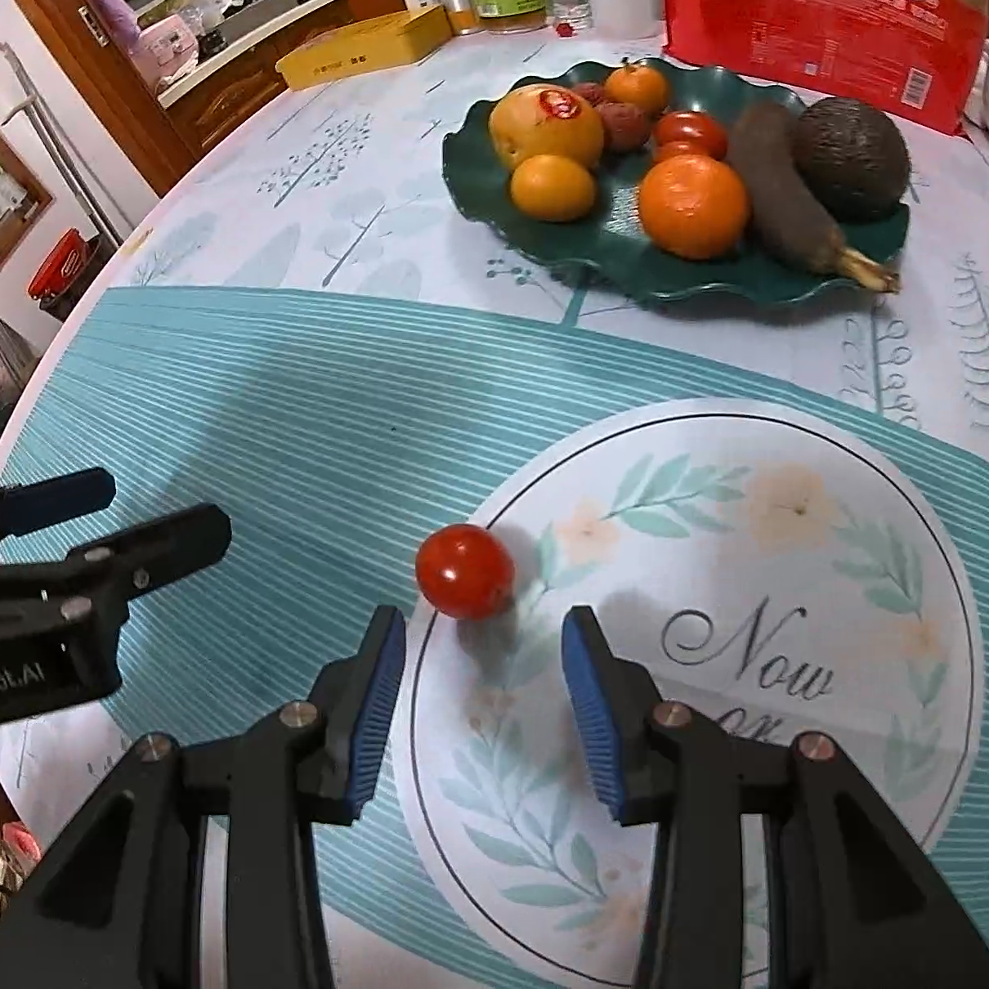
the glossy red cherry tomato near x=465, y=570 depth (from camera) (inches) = 5
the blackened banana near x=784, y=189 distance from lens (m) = 0.15
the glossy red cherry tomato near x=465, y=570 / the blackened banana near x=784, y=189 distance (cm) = 19
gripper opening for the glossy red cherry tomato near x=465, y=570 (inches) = 1
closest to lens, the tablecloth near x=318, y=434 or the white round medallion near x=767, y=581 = white round medallion
